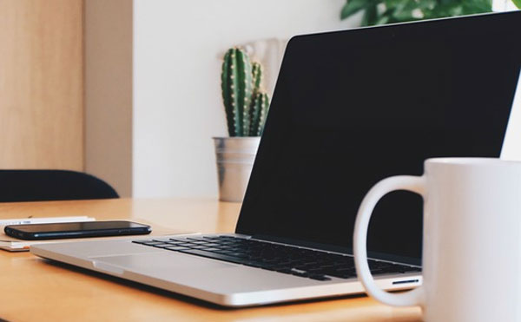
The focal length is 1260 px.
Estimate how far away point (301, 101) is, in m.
1.185
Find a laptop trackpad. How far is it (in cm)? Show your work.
Pixel: (156, 264)
Edges: (92, 262), (234, 266)
Size in the image = √((234 - 92)² + (266 - 262)²) = 142 px
True size ≈ 10.9 cm
Distance = focal length × true size / size in the image = 1260 × 10.9 / 142 = 96.7 cm
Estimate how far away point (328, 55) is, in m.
1.171
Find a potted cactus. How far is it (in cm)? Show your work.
Pixel: (240, 122)
Edges: (233, 200), (245, 53)
Size in the image = √((245 - 233)² + (200 - 53)²) = 147 px
True size ≈ 23.4 cm
Distance = focal length × true size / size in the image = 1260 × 23.4 / 147 = 200.6 cm
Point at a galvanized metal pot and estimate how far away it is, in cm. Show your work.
Pixel: (234, 165)
Edges: (229, 200), (239, 137)
Size in the image = √((239 - 229)² + (200 - 137)²) = 64 px
True size ≈ 9.5 cm
Distance = focal length × true size / size in the image = 1260 × 9.5 / 64 = 187.0 cm
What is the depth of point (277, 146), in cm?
119.5
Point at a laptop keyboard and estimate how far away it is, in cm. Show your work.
Pixel: (273, 257)
Edges: (133, 241), (419, 270)
Size in the image = √((419 - 133)² + (270 - 241)²) = 287 px
True size ≈ 22.7 cm
Distance = focal length × true size / size in the image = 1260 × 22.7 / 287 = 99.7 cm
